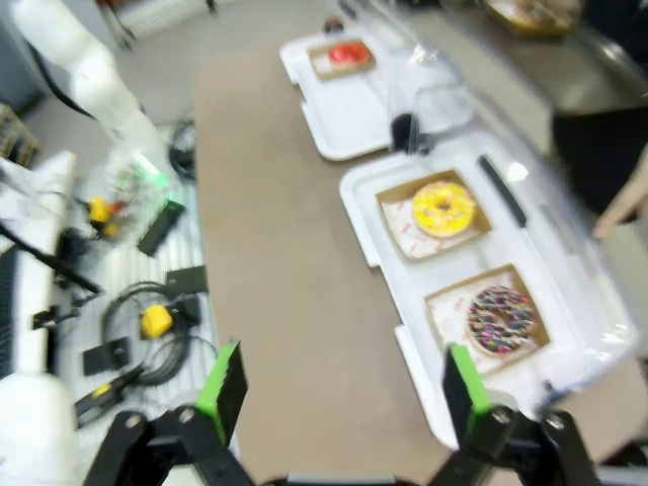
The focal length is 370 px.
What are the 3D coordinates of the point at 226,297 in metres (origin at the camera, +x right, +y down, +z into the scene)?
(-0.155, 0.072, 0.563)

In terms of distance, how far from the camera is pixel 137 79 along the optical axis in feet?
8.88

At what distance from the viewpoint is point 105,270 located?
2.702ft

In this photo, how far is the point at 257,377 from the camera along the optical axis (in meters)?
0.49

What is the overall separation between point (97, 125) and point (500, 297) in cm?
313.1

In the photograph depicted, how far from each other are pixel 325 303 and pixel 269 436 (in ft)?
0.68

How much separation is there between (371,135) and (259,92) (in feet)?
1.05

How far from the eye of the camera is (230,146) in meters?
0.73

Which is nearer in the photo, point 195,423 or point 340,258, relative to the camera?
point 195,423

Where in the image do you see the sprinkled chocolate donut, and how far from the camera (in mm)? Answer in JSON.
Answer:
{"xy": [501, 317], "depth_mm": 434}

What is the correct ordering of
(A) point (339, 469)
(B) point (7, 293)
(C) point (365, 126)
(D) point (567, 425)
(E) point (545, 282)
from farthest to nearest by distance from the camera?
(B) point (7, 293) → (C) point (365, 126) → (E) point (545, 282) → (A) point (339, 469) → (D) point (567, 425)

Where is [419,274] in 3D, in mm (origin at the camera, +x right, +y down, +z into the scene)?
(137, 34, 516)

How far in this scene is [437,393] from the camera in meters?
0.43

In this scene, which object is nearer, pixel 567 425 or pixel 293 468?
pixel 567 425

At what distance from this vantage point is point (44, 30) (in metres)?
0.50

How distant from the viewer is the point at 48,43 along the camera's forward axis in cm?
52.5

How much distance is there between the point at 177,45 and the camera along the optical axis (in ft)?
9.52

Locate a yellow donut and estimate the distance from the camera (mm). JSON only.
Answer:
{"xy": [444, 208], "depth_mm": 532}

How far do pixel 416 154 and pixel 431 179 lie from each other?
0.201 feet
